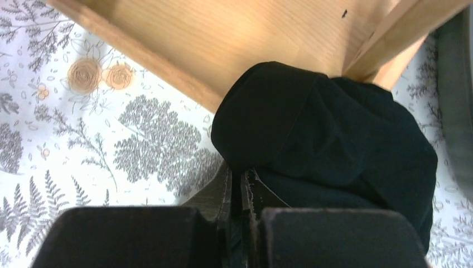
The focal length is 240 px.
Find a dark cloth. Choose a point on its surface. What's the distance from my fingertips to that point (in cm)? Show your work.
Where the fingertips would meet: pixel (237, 165), depth: about 14.9 cm
Dark cloth: pixel (332, 143), depth: about 15.1 cm
Ahead = object depth - fingertip depth = 15.1 - 14.9 = 0.2 cm
Right of the fingertips: about 6.0 cm
Down from the fingertips: about -1.3 cm
Total distance = sqrt(ahead^2 + right^2 + down^2) = sqrt(0.2^2 + 6.0^2 + (-1.3)^2) = 6.1 cm
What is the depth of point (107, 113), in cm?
25.5
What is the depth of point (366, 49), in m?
0.177
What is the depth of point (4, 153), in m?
0.264
